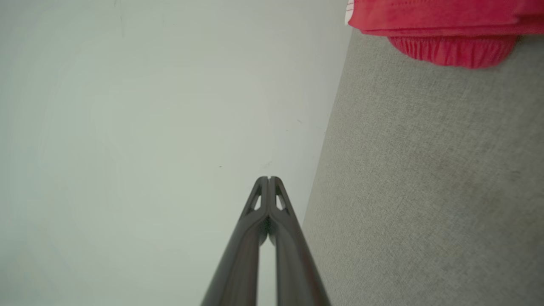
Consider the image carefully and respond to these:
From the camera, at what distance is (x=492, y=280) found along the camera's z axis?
11.3 centimetres

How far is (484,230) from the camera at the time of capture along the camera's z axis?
121mm

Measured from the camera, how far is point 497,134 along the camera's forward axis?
0.12 meters
